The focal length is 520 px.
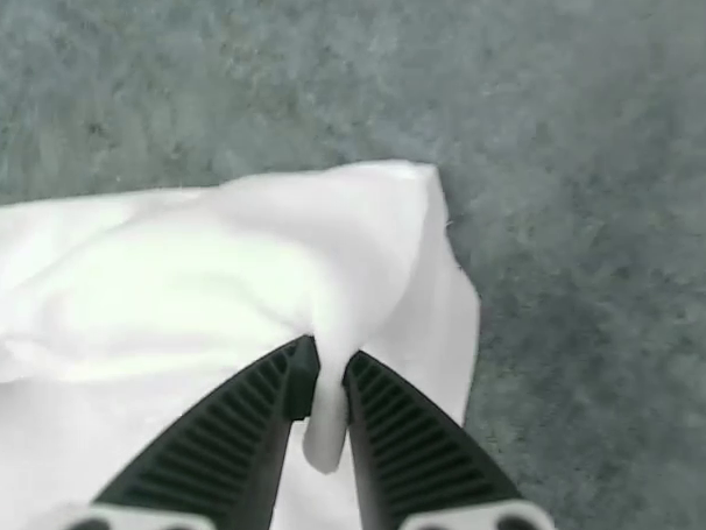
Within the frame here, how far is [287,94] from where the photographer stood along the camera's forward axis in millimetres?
189

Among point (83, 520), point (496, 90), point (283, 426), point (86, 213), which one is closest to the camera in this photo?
point (83, 520)

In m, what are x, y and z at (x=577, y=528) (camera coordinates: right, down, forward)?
(0.085, 0.100, 0.198)

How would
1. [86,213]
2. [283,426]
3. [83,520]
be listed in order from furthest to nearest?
[86,213] → [283,426] → [83,520]

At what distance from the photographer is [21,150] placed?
18.0cm

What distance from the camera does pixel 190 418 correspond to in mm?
99

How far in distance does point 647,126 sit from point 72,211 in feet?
0.683

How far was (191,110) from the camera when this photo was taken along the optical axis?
18.6 cm

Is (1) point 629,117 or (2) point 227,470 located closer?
(2) point 227,470

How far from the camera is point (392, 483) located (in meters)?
0.088

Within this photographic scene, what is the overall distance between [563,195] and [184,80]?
144mm

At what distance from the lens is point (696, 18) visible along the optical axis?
203 mm

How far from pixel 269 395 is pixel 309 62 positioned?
5.02 inches

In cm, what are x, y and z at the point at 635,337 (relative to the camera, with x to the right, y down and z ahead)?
(10.8, 2.8, 20.0)

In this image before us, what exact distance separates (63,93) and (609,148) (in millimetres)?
198

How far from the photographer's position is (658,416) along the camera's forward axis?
0.200 m

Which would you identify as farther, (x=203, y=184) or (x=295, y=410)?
(x=203, y=184)

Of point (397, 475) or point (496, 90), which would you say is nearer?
point (397, 475)

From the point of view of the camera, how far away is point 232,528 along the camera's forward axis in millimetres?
78

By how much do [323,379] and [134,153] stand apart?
11.1 centimetres

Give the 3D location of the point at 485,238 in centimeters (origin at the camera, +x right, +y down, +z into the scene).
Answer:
(4.9, -1.0, 19.5)

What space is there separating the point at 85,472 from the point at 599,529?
182mm

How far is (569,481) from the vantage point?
0.647ft
